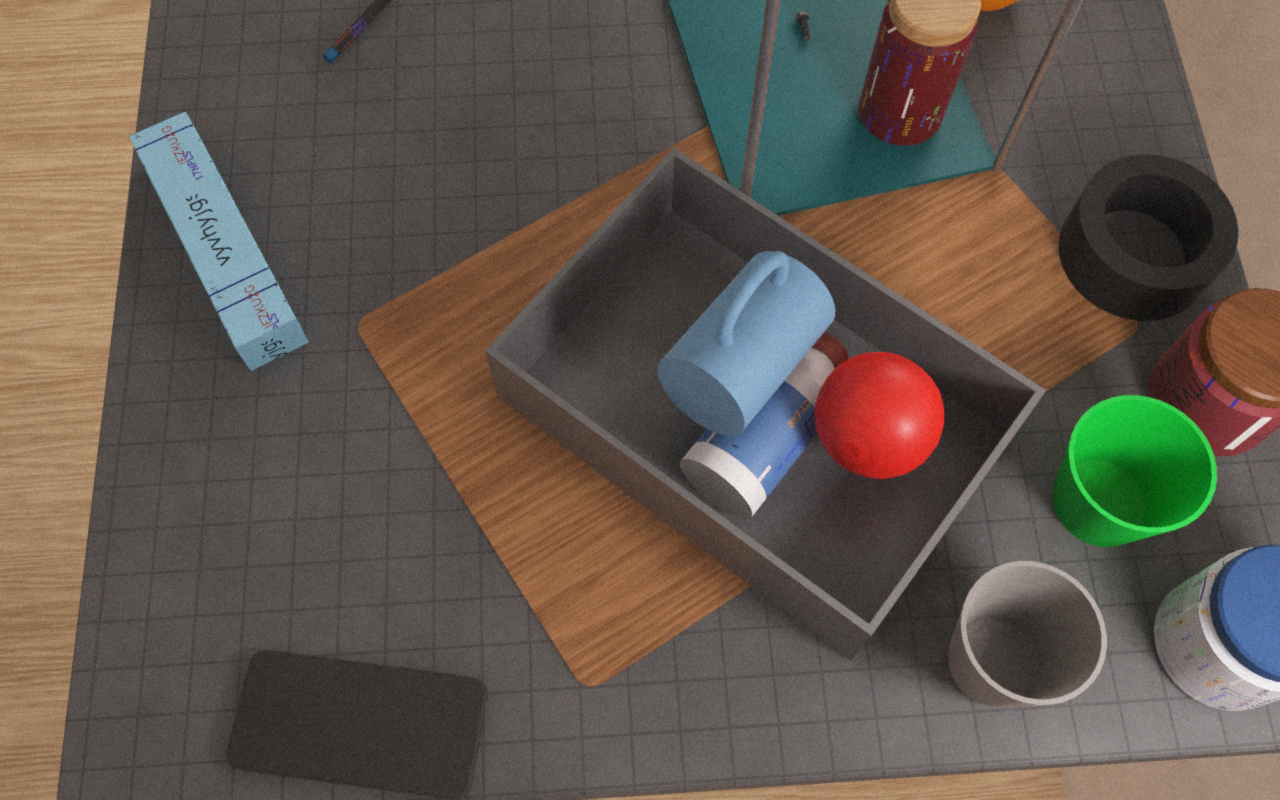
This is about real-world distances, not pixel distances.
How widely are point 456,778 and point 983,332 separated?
0.47 metres

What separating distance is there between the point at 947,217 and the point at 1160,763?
765mm

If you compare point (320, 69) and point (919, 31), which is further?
point (320, 69)

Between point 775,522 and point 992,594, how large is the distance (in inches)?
5.80

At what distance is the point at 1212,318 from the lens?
780 millimetres

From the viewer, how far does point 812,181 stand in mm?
924

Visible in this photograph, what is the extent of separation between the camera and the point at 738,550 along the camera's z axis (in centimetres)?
76.1

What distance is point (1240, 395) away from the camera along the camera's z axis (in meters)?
0.77

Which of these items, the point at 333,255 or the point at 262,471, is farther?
the point at 333,255

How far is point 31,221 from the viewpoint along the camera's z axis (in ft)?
6.53

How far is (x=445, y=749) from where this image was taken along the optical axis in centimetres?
75.8

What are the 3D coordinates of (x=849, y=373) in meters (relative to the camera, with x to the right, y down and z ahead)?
(0.130, -0.016, 0.756)

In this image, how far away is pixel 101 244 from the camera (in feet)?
6.47

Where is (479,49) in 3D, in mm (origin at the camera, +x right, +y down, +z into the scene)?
(-129, -281, 981)

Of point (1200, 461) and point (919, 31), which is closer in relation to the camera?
point (1200, 461)

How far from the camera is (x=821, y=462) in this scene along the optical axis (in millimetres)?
837

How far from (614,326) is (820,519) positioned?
0.659ft

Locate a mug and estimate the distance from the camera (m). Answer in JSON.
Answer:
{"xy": [747, 342], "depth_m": 0.742}
